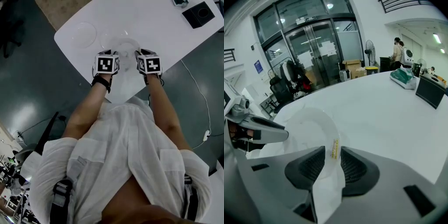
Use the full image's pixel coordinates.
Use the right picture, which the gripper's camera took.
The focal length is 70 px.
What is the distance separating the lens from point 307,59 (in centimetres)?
184.3

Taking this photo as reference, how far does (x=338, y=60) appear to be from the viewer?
2108mm

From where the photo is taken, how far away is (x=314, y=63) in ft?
6.522

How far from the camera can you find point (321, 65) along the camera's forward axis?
209.7cm

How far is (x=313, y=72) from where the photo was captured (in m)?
2.174

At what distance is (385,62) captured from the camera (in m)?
1.693

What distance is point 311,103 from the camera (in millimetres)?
318

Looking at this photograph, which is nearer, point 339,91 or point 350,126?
point 350,126

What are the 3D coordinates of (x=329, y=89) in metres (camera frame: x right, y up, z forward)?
(-0.042, 0.143, 0.405)

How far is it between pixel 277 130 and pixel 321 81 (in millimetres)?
2684

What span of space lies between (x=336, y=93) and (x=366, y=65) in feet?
9.847

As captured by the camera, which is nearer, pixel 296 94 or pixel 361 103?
pixel 361 103

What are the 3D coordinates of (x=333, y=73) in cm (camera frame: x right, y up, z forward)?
(-10.3, 149.2, 236.4)

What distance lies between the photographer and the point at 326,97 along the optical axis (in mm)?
337

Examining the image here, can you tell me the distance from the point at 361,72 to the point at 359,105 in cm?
204.9

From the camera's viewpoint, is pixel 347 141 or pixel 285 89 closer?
pixel 347 141

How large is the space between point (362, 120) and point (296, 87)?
96.34 inches
